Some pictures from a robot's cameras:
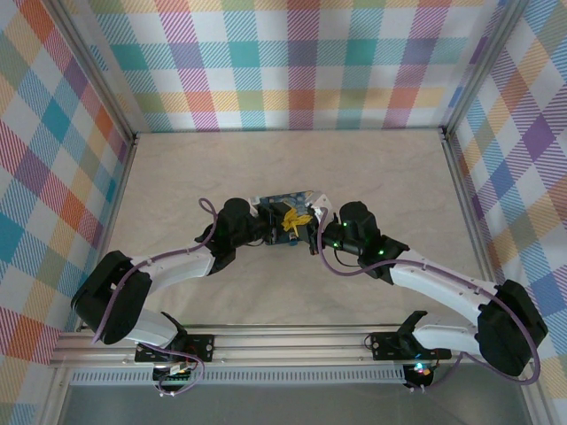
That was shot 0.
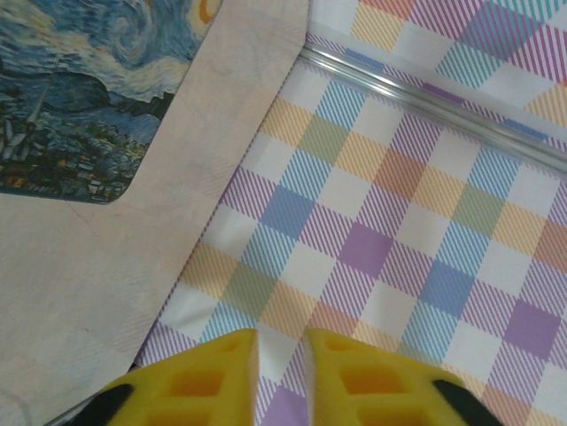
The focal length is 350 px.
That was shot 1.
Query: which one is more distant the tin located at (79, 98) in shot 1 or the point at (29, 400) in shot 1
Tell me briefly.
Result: The point at (29, 400) in shot 1, I'd say.
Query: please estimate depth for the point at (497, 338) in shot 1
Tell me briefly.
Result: I'd say 67.0 centimeters.
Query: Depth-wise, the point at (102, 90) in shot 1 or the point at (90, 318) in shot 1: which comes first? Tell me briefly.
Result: The point at (102, 90) in shot 1, by the look of it.
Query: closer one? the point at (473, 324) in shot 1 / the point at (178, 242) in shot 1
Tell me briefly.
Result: The point at (178, 242) in shot 1 is closer.
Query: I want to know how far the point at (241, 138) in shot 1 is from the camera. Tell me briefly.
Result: About 59.6 centimeters.
